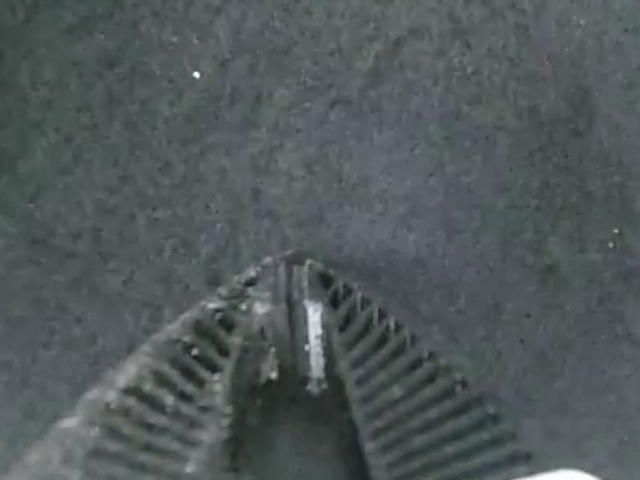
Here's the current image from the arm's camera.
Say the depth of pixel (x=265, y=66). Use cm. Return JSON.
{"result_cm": 12.8}

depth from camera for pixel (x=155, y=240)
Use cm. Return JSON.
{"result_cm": 12.5}

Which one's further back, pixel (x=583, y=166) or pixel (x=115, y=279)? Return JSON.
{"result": "pixel (x=583, y=166)"}

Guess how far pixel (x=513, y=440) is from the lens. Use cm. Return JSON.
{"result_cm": 9.0}

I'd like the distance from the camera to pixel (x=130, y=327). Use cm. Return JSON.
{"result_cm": 12.4}

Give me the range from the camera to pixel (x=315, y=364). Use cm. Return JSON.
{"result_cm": 11.7}

